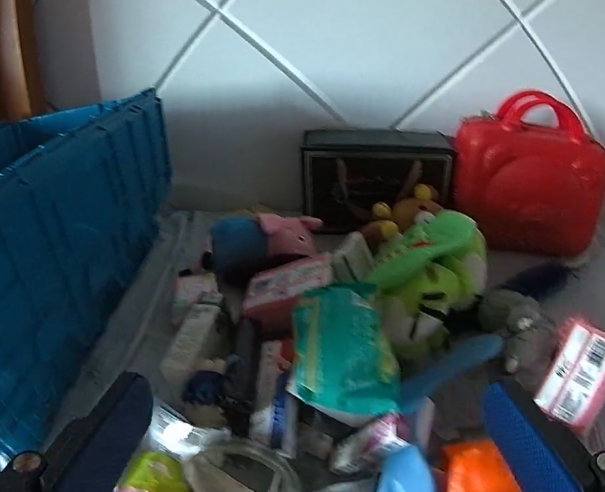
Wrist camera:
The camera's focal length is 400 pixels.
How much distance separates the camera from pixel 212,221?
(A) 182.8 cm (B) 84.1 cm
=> (B) 84.1 cm
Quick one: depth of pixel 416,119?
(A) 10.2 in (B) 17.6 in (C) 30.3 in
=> (C) 30.3 in
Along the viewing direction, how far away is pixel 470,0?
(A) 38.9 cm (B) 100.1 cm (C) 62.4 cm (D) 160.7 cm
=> (C) 62.4 cm
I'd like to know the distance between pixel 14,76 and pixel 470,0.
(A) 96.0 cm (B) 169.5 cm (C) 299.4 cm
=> (A) 96.0 cm
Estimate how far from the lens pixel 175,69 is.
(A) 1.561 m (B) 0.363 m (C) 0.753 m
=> (C) 0.753 m
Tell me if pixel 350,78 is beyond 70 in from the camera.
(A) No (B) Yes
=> (A) No
